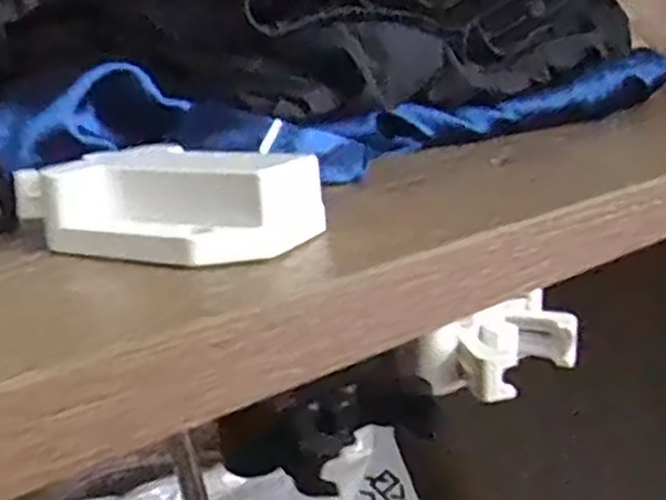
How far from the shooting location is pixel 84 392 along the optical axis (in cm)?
11.0

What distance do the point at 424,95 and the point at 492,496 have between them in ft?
2.022

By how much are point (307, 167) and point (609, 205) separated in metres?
0.076

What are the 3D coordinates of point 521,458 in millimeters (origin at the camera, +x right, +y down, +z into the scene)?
(185, 204, 741)

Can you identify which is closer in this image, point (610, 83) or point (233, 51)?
point (233, 51)

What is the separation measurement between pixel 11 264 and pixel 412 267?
3.22 inches

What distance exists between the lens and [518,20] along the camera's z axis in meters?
0.296

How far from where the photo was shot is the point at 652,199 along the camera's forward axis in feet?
0.648

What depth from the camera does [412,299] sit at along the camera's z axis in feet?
0.483

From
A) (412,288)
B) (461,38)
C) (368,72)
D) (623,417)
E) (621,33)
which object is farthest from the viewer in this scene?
(623,417)

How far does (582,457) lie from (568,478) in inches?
1.23

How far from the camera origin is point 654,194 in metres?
0.197

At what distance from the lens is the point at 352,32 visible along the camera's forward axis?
23.6cm

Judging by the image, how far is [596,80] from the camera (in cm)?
30.2

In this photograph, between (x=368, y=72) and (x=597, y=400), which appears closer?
(x=368, y=72)

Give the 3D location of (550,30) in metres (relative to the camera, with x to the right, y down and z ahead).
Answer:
(0.089, -0.090, 0.306)

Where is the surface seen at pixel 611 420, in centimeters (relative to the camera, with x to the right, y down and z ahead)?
(24.6, 15.1, 66.8)

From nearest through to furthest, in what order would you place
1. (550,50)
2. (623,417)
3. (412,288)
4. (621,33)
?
(412,288)
(550,50)
(621,33)
(623,417)

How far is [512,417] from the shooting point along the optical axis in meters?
0.728

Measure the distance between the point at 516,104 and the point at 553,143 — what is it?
2.2 cm

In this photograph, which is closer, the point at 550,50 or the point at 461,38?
the point at 461,38

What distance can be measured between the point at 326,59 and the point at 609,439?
0.564m

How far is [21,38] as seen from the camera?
0.360 m
